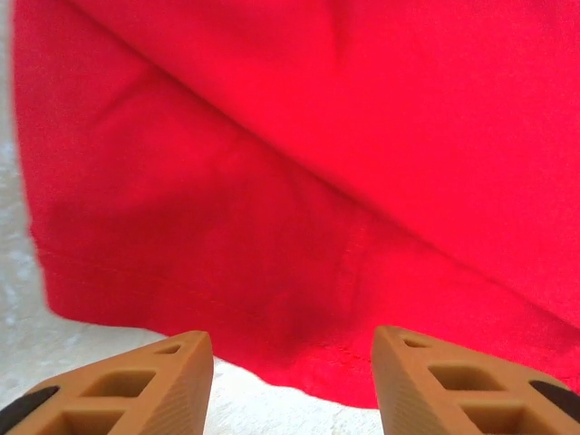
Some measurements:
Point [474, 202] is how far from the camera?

13.0 centimetres

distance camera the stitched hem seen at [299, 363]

13.2 centimetres

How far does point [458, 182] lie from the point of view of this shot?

12.9 centimetres

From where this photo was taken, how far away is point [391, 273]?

13.1 centimetres

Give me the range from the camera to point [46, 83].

11.8 centimetres

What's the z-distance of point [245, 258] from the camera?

12.9 centimetres

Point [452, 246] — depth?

13.1 centimetres

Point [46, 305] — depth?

12.6 centimetres

